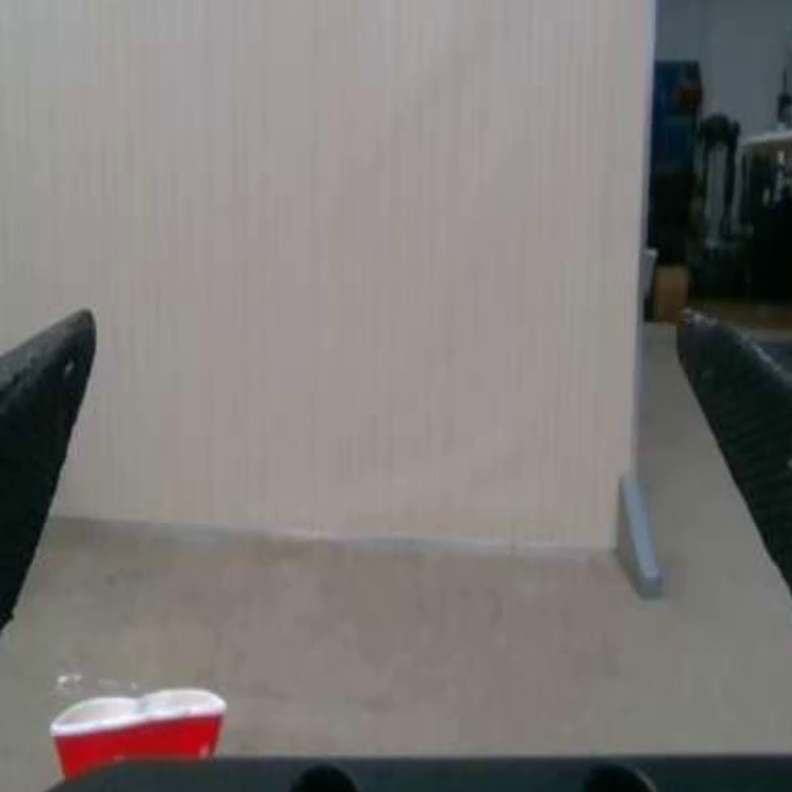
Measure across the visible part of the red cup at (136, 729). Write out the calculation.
True size: about 14.0 cm
Edge pixels: (55, 742), (222, 716)
Size in the image = sqrt((222 - 55)^2 + (742 - 716)^2) = 169 px
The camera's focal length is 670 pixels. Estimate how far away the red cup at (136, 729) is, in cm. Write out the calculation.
Distance = focal length * true size / size in the image = 670 * 14.0 / 169 = 55.5 cm
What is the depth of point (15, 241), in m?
1.215
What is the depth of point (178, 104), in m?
1.163
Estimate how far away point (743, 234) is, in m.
5.328
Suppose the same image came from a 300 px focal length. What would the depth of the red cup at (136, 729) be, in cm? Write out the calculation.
Distance = focal length * true size / size in the image = 300 * 14.0 / 169 = 24.9 cm
